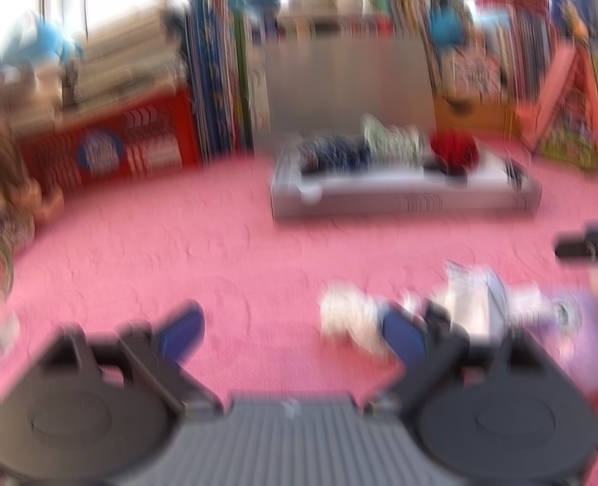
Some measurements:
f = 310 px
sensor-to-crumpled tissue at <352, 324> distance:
16.1 centimetres
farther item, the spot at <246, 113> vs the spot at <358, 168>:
The spot at <246, 113>
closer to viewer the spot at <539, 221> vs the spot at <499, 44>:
The spot at <539, 221>
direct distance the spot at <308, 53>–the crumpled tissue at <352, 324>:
47.5 centimetres
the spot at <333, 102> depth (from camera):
49.1 centimetres
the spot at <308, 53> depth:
46.8 centimetres
